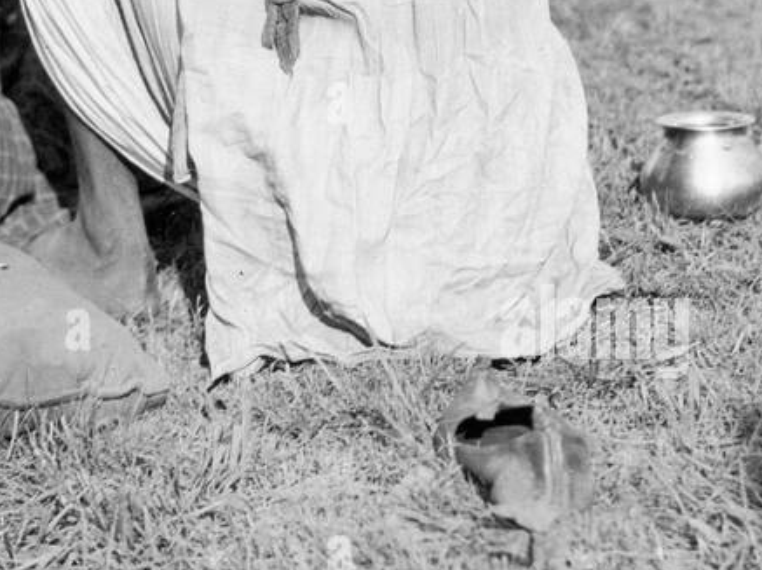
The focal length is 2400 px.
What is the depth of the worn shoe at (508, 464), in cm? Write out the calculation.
Edge pixels: (450, 404), (582, 511)
Real size across the view ≈ 25.4 cm
Size in the image = √((582 - 450)² + (511 - 404)²) = 170 px
Distance from the camera = focal length × real size / size in the image = 2400 × 25.4 / 170 = 358.6 cm
